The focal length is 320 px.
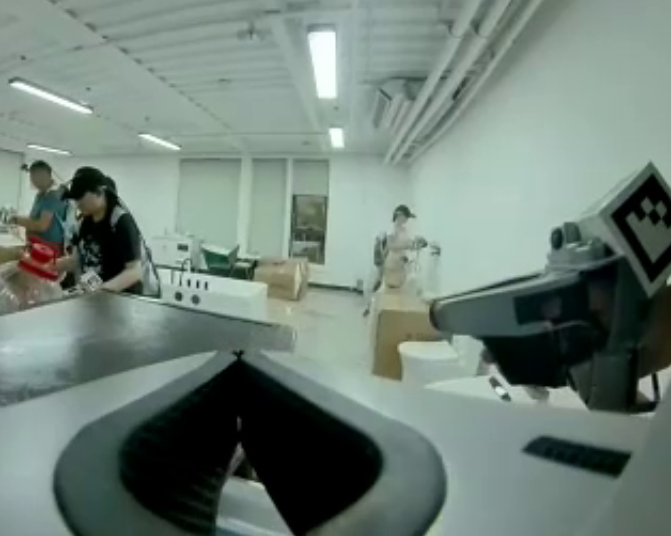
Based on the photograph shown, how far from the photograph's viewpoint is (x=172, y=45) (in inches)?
84.09

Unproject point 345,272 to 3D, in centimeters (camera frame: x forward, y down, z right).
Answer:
(510.1, 6.7, 14.8)

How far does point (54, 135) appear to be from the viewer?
330.6 cm

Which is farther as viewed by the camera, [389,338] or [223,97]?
[223,97]

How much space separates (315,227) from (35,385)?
15.502ft

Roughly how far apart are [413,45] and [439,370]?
8.639 feet

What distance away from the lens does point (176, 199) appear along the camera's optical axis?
172.95 inches

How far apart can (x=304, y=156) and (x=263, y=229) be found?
1.31 m

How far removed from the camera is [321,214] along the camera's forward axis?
4934mm

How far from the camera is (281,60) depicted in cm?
262.2

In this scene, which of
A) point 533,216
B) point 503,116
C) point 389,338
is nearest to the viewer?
point 533,216

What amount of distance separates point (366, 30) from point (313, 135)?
2432mm

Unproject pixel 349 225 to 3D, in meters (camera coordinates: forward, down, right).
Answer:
(5.018, -0.643, 0.221)

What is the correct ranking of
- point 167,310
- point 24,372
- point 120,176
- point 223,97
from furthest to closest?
point 120,176 → point 223,97 → point 167,310 → point 24,372

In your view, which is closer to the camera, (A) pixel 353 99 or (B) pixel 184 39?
(B) pixel 184 39

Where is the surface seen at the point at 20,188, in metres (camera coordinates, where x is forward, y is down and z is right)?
(3.297, -1.024, -4.731)

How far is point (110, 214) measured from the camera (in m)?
1.34

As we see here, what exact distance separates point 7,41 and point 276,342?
11.492 ft

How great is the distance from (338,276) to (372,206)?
3.929ft

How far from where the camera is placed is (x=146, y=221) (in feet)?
14.24

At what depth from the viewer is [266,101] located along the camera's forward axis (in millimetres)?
3598

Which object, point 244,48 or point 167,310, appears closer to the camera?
point 167,310

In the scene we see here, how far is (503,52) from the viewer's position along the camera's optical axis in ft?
5.92
